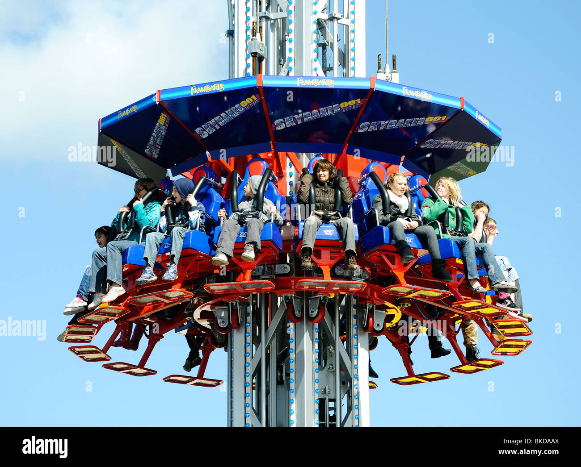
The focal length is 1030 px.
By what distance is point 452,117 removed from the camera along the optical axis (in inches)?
722

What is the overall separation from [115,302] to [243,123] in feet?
13.1

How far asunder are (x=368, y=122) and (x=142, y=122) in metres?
4.02

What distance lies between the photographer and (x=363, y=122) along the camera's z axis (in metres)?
18.0

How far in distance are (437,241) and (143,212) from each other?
16.8ft

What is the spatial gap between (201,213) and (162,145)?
97.9 inches

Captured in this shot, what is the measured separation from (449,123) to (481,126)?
738 mm

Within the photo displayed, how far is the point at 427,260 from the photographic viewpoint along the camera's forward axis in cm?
1747

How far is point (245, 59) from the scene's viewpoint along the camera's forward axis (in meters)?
19.8

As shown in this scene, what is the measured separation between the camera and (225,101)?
17469mm

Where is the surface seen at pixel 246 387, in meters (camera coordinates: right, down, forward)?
(-0.79, 2.79, 18.73)

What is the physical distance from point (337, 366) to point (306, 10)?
666 cm

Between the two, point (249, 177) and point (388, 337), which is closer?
point (249, 177)

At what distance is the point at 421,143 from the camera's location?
63.0ft

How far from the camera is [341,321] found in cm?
2047

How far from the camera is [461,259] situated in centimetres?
1722

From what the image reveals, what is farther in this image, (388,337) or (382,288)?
(388,337)

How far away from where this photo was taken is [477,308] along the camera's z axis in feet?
60.2

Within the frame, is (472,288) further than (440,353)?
No

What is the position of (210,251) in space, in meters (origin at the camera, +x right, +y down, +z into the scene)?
(-1.32, 0.29, 17.05)

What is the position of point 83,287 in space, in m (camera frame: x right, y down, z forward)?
(-3.64, 0.95, 18.17)
